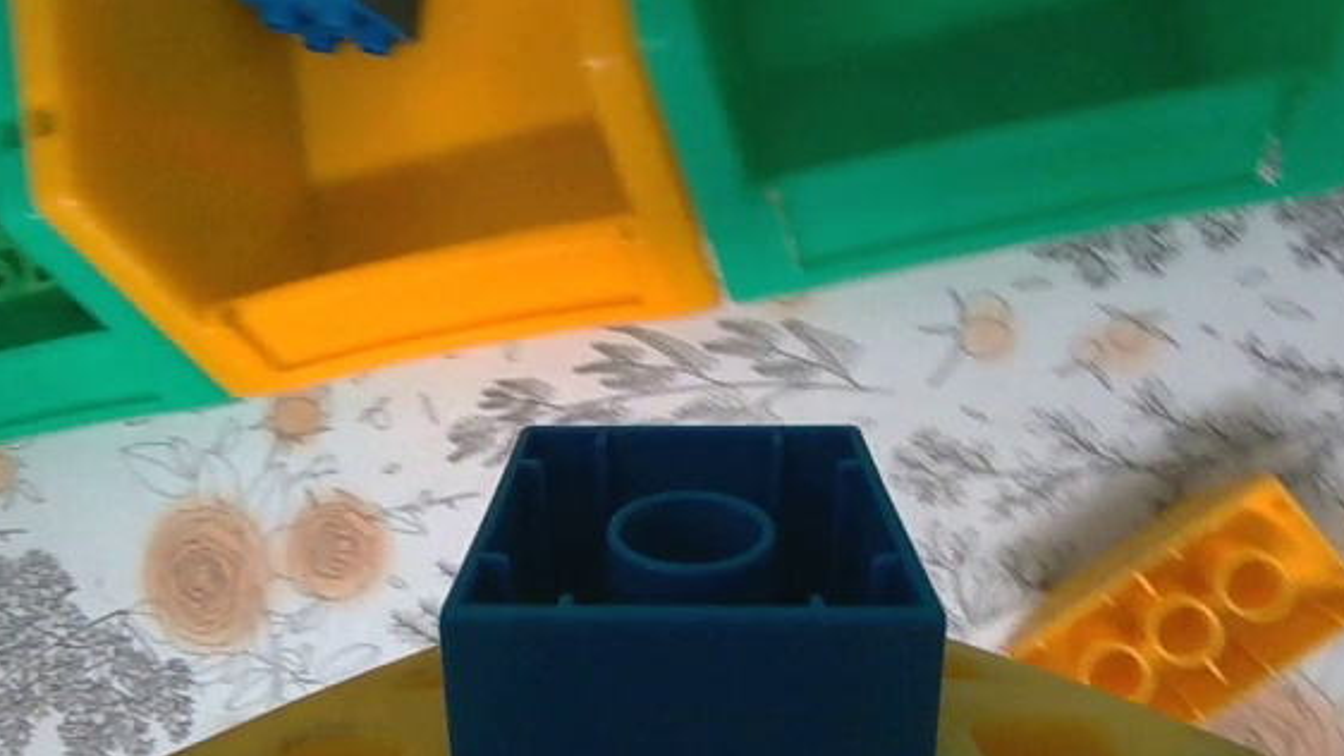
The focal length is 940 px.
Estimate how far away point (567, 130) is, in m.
0.234
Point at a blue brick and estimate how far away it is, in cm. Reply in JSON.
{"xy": [694, 625], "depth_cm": 5.5}
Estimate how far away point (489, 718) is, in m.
0.058
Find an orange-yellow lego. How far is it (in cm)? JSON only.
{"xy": [1230, 589], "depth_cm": 18.5}
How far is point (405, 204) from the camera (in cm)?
24.3
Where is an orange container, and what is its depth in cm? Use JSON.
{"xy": [312, 214], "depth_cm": 24.6}
